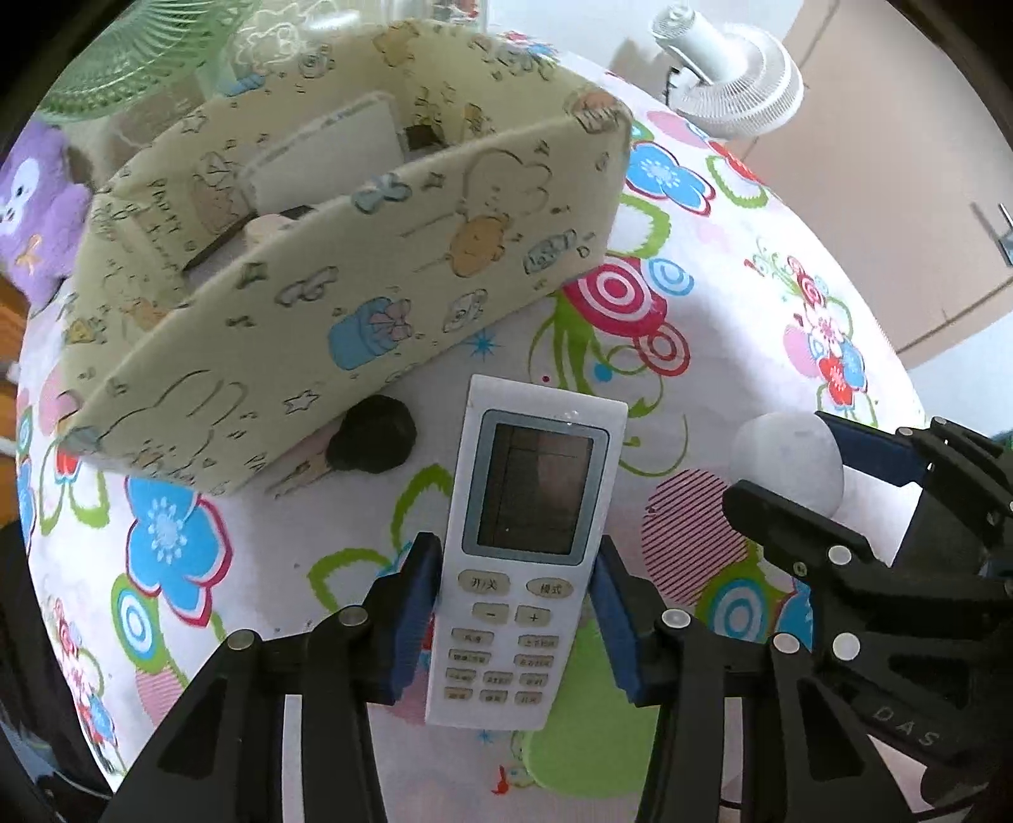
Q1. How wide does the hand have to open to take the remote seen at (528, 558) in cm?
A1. 4.3 centimeters

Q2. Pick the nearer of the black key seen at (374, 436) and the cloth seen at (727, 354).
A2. the black key

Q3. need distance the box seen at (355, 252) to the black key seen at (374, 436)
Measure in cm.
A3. 8.6 centimeters

